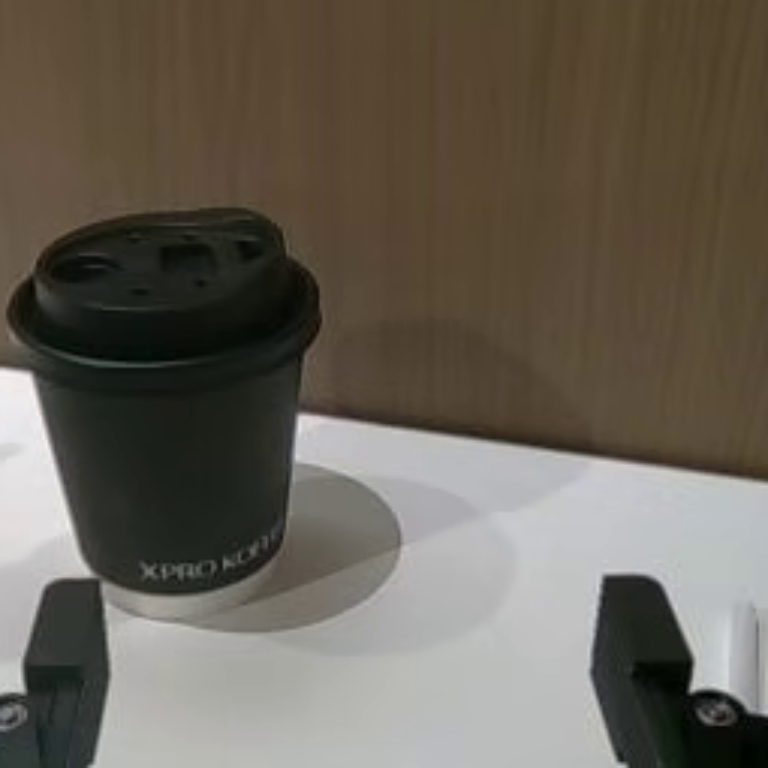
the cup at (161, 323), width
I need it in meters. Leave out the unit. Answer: 0.072
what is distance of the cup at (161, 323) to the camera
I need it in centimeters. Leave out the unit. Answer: 31.2
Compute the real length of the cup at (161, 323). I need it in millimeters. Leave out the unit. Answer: 120
